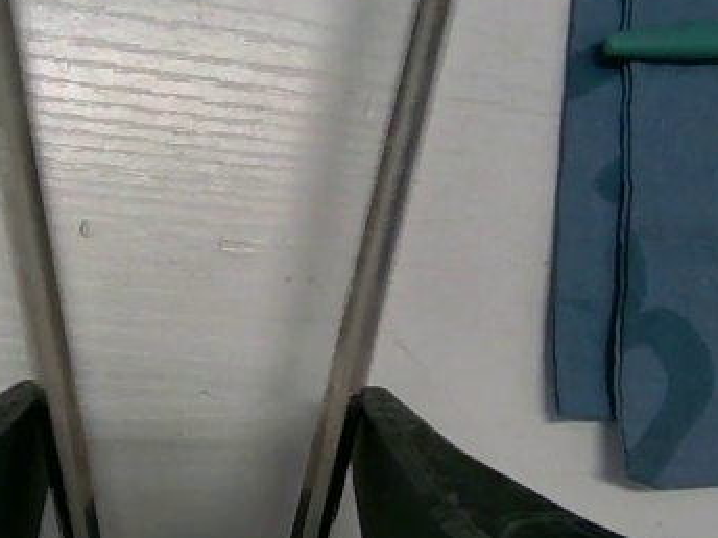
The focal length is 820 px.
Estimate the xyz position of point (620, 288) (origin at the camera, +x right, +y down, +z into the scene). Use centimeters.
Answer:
(5.4, 0.4, 18.2)

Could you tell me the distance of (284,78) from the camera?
0.164 m

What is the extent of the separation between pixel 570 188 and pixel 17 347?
0.117 meters

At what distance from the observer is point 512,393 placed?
0.581 feet

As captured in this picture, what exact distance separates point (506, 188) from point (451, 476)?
9.0cm

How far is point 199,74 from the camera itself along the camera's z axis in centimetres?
15.9

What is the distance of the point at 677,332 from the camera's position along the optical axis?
0.186m

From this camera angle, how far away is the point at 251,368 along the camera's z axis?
0.160 metres

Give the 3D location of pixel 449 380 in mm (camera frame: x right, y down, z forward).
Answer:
(18, 23, 173)

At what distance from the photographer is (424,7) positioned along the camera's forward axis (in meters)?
0.173

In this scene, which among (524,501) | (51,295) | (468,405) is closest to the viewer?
(524,501)

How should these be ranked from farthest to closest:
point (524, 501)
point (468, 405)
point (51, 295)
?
1. point (468, 405)
2. point (51, 295)
3. point (524, 501)

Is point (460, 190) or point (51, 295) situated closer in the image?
point (51, 295)

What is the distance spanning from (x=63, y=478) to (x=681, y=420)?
0.130 m

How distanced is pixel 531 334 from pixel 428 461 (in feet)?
0.259

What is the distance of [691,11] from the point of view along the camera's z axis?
189mm

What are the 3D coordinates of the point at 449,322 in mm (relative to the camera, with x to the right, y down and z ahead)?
(18, 11, 173)

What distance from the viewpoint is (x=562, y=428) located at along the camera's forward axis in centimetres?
18.0

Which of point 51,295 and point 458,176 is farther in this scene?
point 458,176

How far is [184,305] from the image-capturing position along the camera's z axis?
157mm

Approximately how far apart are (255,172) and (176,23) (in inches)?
1.28

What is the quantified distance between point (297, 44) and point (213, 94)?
0.065ft

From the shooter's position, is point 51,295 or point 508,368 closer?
point 51,295
